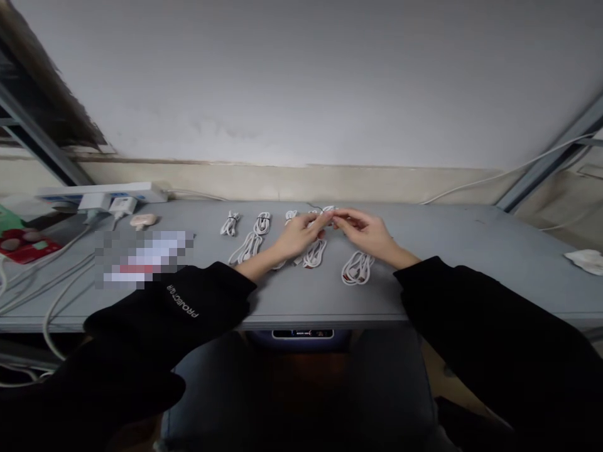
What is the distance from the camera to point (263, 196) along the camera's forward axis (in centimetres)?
55.8

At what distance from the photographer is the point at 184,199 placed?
1.852 feet

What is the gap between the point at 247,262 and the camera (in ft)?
0.87

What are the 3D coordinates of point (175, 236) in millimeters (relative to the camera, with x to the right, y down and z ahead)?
(-240, 27, 387)

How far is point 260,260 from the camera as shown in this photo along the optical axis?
26.6 cm

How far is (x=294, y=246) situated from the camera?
10.85 inches

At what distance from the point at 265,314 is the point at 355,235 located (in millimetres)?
184

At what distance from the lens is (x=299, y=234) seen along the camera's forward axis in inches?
11.17

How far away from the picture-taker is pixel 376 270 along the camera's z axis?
32.8cm

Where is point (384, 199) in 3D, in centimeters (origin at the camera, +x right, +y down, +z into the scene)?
(24.0, -10.2, 56.1)

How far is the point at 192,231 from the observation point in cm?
41.6

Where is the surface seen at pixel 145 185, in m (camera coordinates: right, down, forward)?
(-0.364, -0.126, 0.476)

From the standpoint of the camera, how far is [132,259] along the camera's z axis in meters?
0.33

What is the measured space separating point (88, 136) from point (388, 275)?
2.375 ft

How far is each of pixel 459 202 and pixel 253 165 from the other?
592mm

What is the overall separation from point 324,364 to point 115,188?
73.7 cm
